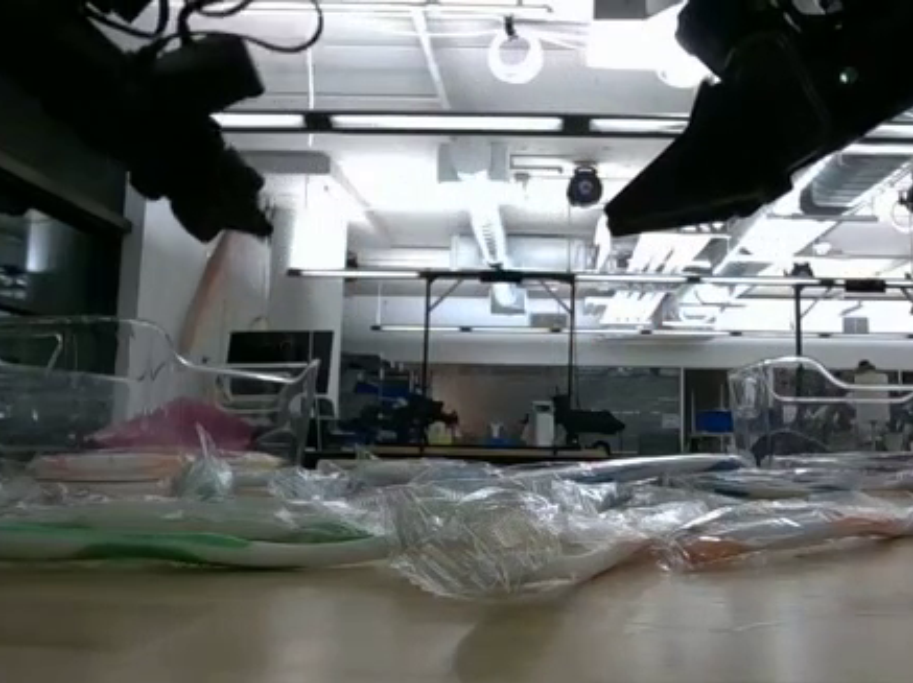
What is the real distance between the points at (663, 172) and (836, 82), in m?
0.097
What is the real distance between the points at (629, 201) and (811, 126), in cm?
9.8
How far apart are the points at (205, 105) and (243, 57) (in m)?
0.039
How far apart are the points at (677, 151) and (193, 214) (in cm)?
28.2
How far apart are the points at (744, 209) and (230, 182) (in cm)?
31.7
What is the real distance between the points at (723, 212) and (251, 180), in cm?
28.8
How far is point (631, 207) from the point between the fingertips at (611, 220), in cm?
3.6
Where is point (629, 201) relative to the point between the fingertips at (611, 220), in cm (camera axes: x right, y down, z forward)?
0.6, -0.2, -3.6
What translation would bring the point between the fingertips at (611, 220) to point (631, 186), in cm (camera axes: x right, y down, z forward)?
0.7, -0.9, -3.8
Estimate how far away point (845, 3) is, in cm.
37.1
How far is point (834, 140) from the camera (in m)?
0.359
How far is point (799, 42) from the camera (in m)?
0.346
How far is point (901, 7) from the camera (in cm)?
34.0
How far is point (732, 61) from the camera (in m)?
0.288
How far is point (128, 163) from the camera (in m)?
0.440
